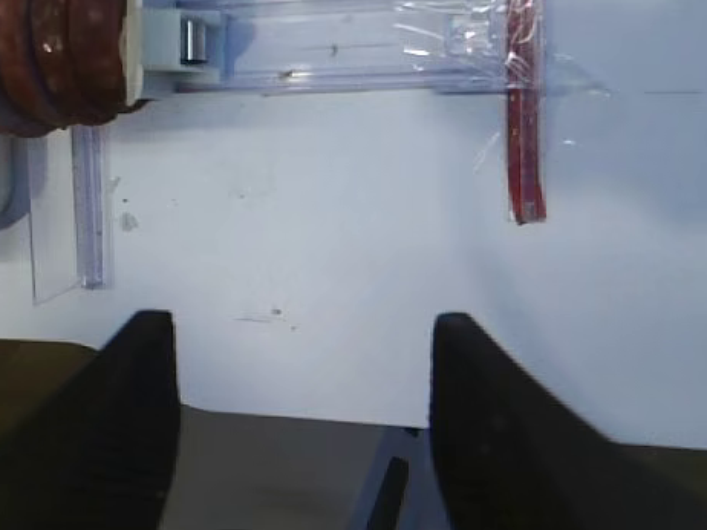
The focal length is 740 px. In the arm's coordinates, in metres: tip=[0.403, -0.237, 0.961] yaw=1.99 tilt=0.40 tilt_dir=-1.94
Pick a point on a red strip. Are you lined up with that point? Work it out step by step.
Red strip: at (521, 160)
Spot straight below the gripper: (423, 217)
Gap right in the image ≈ 0.032 m
Gap up in the image ≈ 0.022 m
Image right, in the arm's axes = (cos(yaw), sin(yaw)) = (cos(1.99), sin(1.99)) = (-0.407, 0.913)
Image up, in the arm's axes = (-sin(yaw), cos(yaw)) = (-0.913, -0.407)
Move = gap right * image right + gap up * image up = 0.032 * (-0.407, 0.913) + 0.022 * (-0.913, -0.407) = (-0.033, 0.020) m
Target = tip + move = (0.403, -0.237) + (-0.033, 0.020) = (0.370, -0.217) m
Distance to move = sqrt((-0.033)^2 + 0.020^2) = 0.039 m
Lined up (within 0.02 m)? 0.039 >= 0.02, so no
